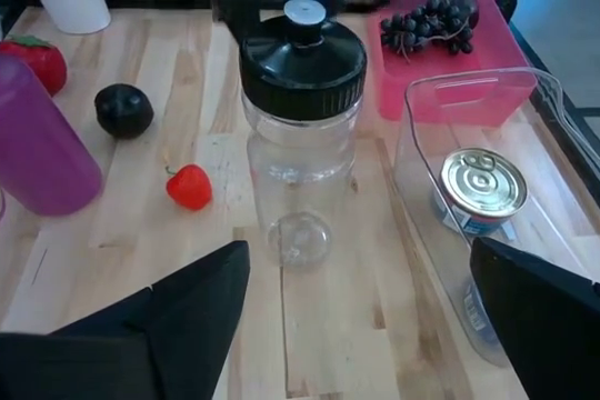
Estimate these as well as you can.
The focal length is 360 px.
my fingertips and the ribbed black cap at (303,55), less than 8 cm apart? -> no
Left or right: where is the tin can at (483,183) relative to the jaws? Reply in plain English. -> Hmm, right.
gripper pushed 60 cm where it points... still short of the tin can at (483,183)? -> no
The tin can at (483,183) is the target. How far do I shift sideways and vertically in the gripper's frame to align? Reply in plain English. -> Move 13.6 cm right and 5.7 cm down.
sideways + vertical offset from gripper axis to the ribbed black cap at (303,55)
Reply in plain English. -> You'd move 2.8 cm left and 5.9 cm up.
